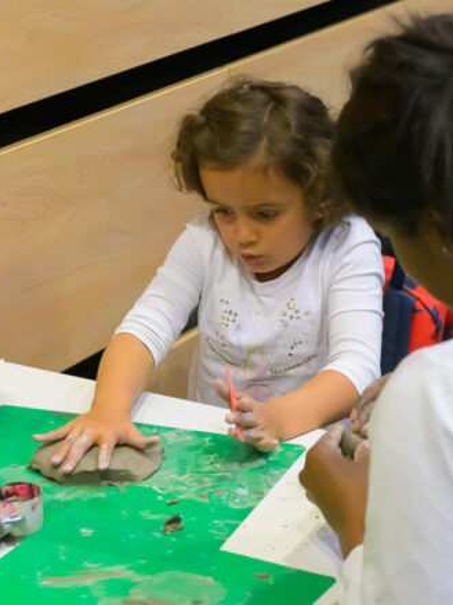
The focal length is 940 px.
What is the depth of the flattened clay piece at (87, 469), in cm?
116.5
